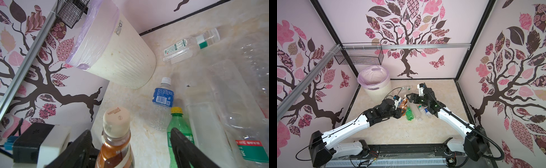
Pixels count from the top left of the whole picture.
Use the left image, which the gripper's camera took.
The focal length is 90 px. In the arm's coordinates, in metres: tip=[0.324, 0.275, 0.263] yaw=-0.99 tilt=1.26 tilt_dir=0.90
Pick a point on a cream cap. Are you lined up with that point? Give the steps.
Cream cap: pixel (116, 120)
Going straight down, the gripper lands at: (199, 147)
Error right in the image ≈ -0.021 m
Error up in the image ≈ 0.015 m
Image right, in the arm's axes = (cos(yaw), sin(yaw)) = (cos(-0.99), sin(-0.99)) = (0.549, -0.836)
Image up, in the arm's axes = (-sin(yaw), cos(yaw)) = (0.836, 0.549)
Move = error right × image right + error up × image up = -0.021 × (0.549, -0.836) + 0.015 × (0.836, 0.549) = (0.001, 0.026) m
Target = tip + move = (0.324, 0.275) + (0.001, 0.026) = (0.325, 0.301) m
Length of the move = √(0.001² + 0.026²) = 0.026 m
Lined up (within 0.02 m)? 0.026 ≥ 0.02, so no
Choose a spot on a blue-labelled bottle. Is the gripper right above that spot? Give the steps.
Blue-labelled bottle: pixel (162, 99)
Going straight down, the gripper lands at: (199, 147)
Error right in the image ≈ -0.040 m
Error up in the image ≈ 0.115 m
Image right, in the arm's axes = (cos(yaw), sin(yaw)) = (cos(-0.99), sin(-0.99)) = (0.549, -0.836)
Image up, in the arm's axes = (-sin(yaw), cos(yaw)) = (0.836, 0.549)
Move = error right × image right + error up × image up = -0.040 × (0.549, -0.836) + 0.115 × (0.836, 0.549) = (0.074, 0.097) m
Target = tip + move = (0.324, 0.275) + (0.074, 0.097) = (0.398, 0.372) m
Length of the move = √(0.074² + 0.097²) = 0.122 m
Lined up (within 0.02 m)? 0.122 ≥ 0.02, so no
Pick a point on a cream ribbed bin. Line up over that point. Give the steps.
Cream ribbed bin: pixel (120, 62)
Going straight down, the gripper lands at: (199, 147)
Error right in the image ≈ -0.102 m
Error up in the image ≈ 0.224 m
Image right, in the arm's axes = (cos(yaw), sin(yaw)) = (cos(-0.99), sin(-0.99)) = (0.549, -0.836)
Image up, in the arm's axes = (-sin(yaw), cos(yaw)) = (0.836, 0.549)
Move = error right × image right + error up × image up = -0.102 × (0.549, -0.836) + 0.224 × (0.836, 0.549) = (0.131, 0.208) m
Target = tip + move = (0.324, 0.275) + (0.131, 0.208) = (0.455, 0.483) m
Length of the move = √(0.131² + 0.208²) = 0.246 m
Lined up to begin with (within 0.02 m)? 0.246 ≥ 0.02, so no
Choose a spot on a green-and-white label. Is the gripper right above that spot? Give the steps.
Green-and-white label: pixel (177, 47)
Going straight down, the gripper lands at: (199, 147)
Error right in the image ≈ 0.057 m, after correcting for the viewing angle (in raw pixels, the point is left of the landing spot)
Error up in the image ≈ 0.259 m
Image right, in the arm's axes = (cos(yaw), sin(yaw)) = (cos(-0.99), sin(-0.99)) = (0.549, -0.836)
Image up, in the arm's axes = (-sin(yaw), cos(yaw)) = (0.836, 0.549)
Move = error right × image right + error up × image up = 0.057 × (0.549, -0.836) + 0.259 × (0.836, 0.549) = (0.248, 0.095) m
Target = tip + move = (0.324, 0.275) + (0.248, 0.095) = (0.572, 0.370) m
Length of the move = √(0.248² + 0.095²) = 0.266 m
Lined up (within 0.02 m)? 0.266 ≥ 0.02, so no
